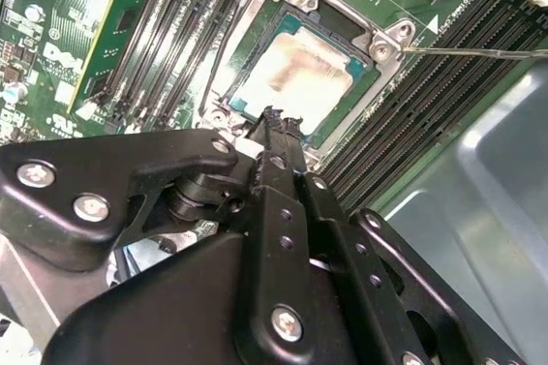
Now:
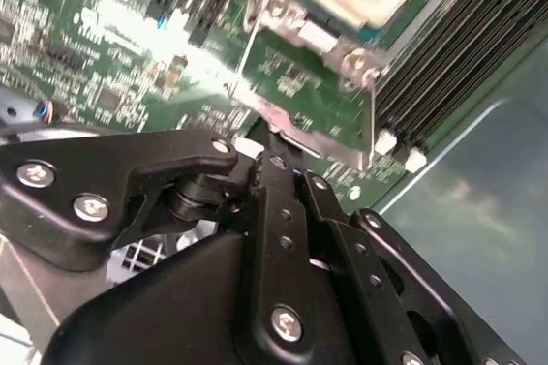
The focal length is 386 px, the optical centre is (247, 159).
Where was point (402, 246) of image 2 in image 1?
on the gripper
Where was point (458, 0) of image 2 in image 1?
[377, 110]
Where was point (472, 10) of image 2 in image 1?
[389, 118]
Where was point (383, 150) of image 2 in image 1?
hidden
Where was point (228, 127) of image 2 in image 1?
hidden
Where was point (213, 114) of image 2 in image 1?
hidden
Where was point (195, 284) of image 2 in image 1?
on the gripper
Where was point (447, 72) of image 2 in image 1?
[372, 165]
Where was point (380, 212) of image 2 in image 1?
hidden
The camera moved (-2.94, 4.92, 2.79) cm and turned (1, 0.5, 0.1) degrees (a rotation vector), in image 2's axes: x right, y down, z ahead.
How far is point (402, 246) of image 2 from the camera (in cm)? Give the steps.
In image 1: it moves with the camera, so can't triangulate
Depth by eye ≈ 11.2 cm
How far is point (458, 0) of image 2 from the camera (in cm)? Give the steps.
In image 1: (377, 110)
Lens distortion: small
Corrected for the turn = (377, 110) rotated by (-1, -0.5, -0.1) degrees = (373, 117)
Parallax in y = 117 - 0 = 117 px
Pixels from centre = 117 - 159 = -42 px
Depth = (focal length × move down - pixels from centre × move ahead) / parallax = (386 × 4.92 - (-42) × 2.79) / 117 = (1899.12 - (-117.18)) / 117 = 2016.3 / 117 = 17.2 cm
